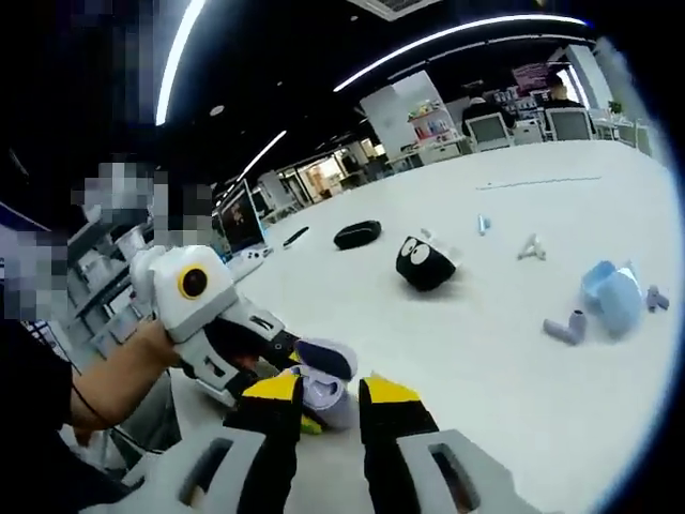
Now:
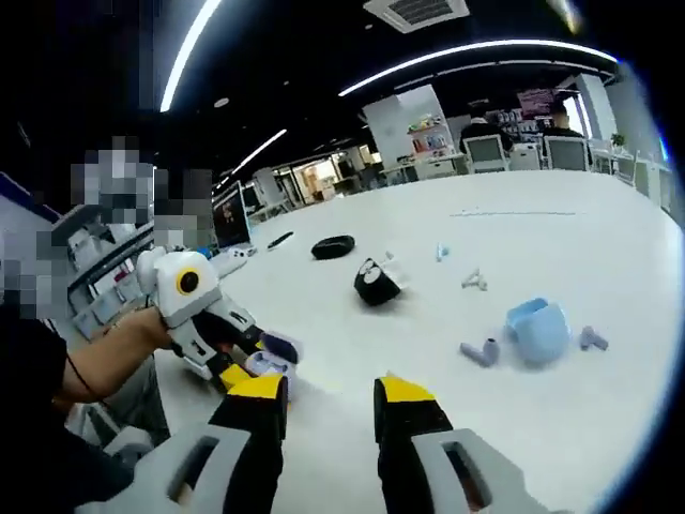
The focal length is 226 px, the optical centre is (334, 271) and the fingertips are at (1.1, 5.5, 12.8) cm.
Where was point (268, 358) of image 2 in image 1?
[308, 374]
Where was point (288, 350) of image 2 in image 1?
[336, 362]
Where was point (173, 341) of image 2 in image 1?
[182, 358]
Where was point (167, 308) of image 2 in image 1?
[170, 319]
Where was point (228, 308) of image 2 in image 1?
[248, 313]
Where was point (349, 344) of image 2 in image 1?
[403, 340]
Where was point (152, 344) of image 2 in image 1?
[159, 362]
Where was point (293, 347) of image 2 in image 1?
[343, 357]
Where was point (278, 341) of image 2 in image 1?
[320, 350]
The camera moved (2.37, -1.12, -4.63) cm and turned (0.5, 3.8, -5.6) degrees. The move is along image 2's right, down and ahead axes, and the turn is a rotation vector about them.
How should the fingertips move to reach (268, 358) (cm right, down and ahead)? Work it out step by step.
Same point in image 1: (308, 374)
Lens distortion: too large to triangulate
Estimated depth ≈ 17.5 cm
Right of the camera ≈ -5.5 cm
Down from the camera ≈ 7.4 cm
Offset = (right, down, depth) - fingertips = (-5.5, 7.4, 17.5) - (1.1, 5.5, 12.8) = (-6.6, 1.9, 4.7) cm
Between the fingers? no
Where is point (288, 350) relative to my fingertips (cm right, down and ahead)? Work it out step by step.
Same point in image 1: (336, 362)
Lens distortion: too large to triangulate
Estimated depth ≈ 16.9 cm
Right of the camera ≈ -3.6 cm
Down from the camera ≈ 6.3 cm
Offset = (right, down, depth) - fingertips = (-3.6, 6.3, 16.9) - (1.1, 5.5, 12.8) = (-4.7, 0.8, 4.1) cm
Between the fingers? no
